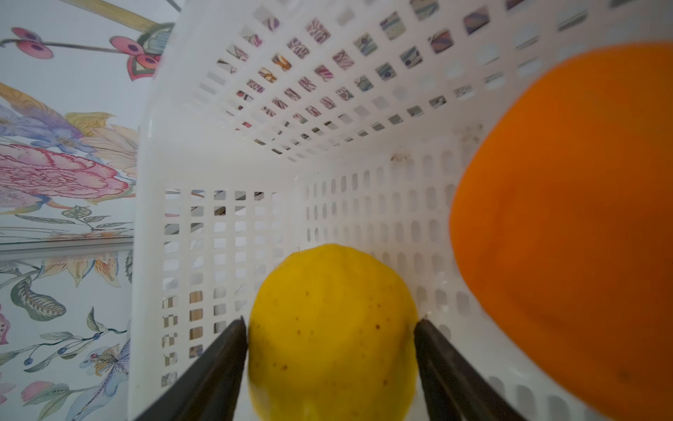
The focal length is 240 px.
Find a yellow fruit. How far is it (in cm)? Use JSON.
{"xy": [331, 328], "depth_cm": 7.8}
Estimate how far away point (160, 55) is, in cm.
14.0
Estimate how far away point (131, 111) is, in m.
0.181
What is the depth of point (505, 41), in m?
0.081
